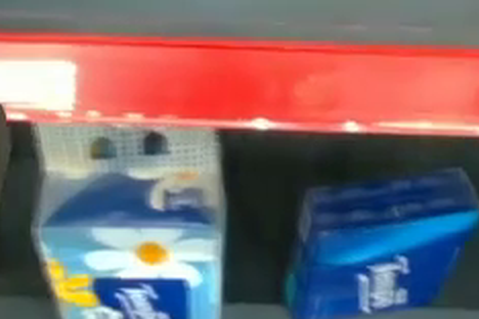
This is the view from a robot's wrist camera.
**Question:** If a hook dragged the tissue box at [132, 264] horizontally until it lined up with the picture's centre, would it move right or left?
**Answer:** right

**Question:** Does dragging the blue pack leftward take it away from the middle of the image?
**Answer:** no

